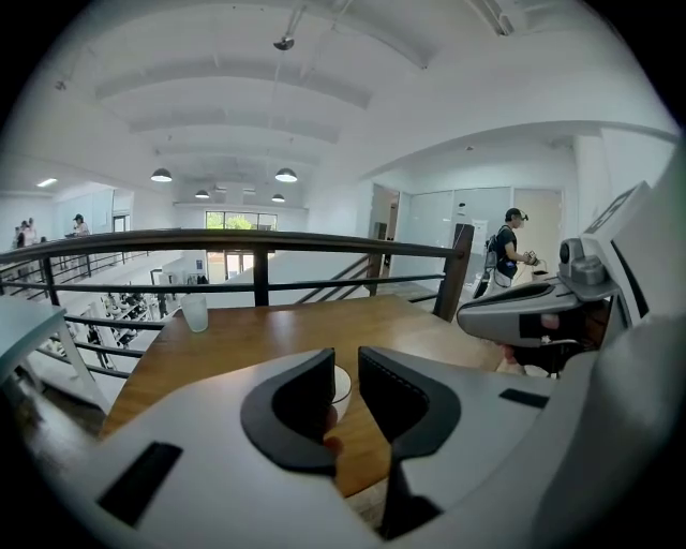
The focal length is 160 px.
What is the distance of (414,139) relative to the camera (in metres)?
1.618

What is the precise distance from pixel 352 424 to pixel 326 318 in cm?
36.2

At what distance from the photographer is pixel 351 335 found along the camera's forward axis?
48.1 cm

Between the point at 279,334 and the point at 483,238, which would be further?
the point at 483,238

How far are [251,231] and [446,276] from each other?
1.454 metres

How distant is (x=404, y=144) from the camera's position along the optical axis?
1.759 meters

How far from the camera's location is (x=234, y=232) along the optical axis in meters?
0.519

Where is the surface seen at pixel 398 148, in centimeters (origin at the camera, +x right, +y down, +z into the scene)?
(73.0, -174.1, 186.9)

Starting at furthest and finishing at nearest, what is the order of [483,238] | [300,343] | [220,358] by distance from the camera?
1. [483,238]
2. [300,343]
3. [220,358]

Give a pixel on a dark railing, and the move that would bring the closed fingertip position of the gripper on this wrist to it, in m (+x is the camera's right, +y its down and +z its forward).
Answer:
(257, 246), offset (-0.345, -0.158, 0.464)

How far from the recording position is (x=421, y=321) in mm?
601

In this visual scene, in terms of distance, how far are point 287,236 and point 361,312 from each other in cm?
42.4

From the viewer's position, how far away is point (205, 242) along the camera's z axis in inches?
18.74

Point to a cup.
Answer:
(195, 312)

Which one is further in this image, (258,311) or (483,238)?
(483,238)

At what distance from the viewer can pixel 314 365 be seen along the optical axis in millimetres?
77

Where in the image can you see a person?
(506, 248)

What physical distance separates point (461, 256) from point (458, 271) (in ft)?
0.479

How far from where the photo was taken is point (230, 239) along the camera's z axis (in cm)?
51.6

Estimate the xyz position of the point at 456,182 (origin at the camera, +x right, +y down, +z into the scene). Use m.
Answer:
(2.460, -2.023, 2.926)
